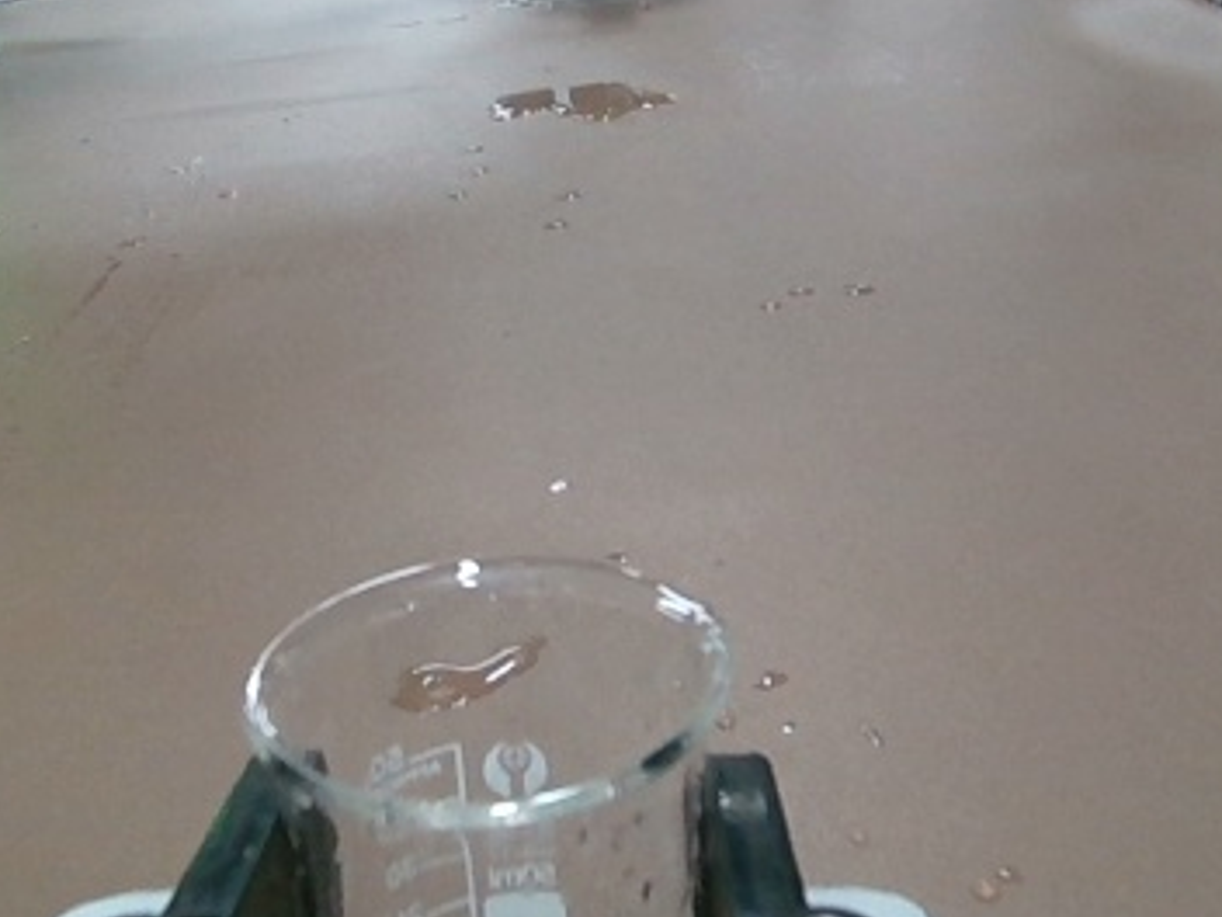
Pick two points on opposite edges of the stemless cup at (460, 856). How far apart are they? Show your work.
True span ~ 4.0 cm
Opposite edges: (300, 856), (696, 856)
Span in the image = 696 - 300 = 396 px
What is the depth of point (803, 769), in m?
0.240
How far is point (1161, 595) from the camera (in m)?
0.276
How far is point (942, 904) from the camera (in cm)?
20.8
